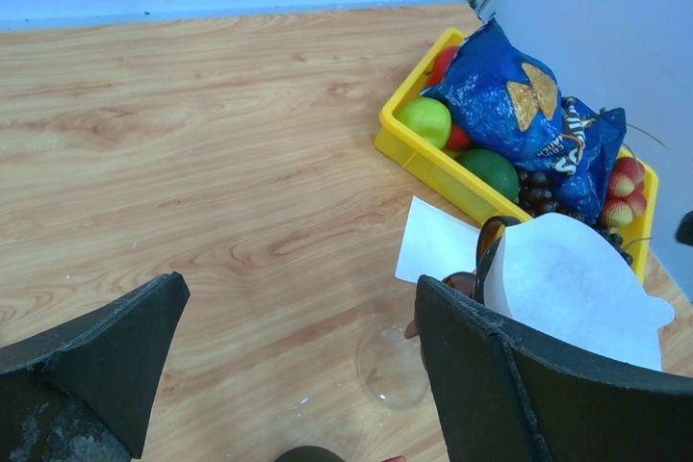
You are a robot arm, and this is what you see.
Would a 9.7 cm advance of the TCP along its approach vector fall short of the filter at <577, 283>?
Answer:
No.
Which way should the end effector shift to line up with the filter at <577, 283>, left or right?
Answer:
right
